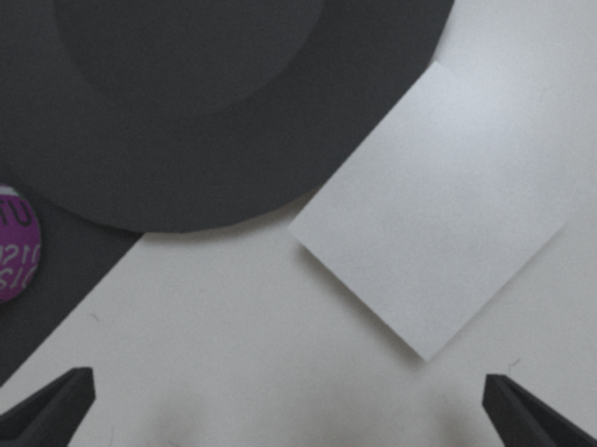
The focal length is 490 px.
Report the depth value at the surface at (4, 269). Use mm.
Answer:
around 190 millimeters
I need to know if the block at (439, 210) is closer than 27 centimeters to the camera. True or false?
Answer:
true
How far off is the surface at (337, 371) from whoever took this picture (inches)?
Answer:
around 7.0 inches
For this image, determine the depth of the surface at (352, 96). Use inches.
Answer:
around 6.6 inches
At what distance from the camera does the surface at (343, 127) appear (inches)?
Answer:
around 6.6 inches
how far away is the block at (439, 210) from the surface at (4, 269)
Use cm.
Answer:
around 16.3 centimeters
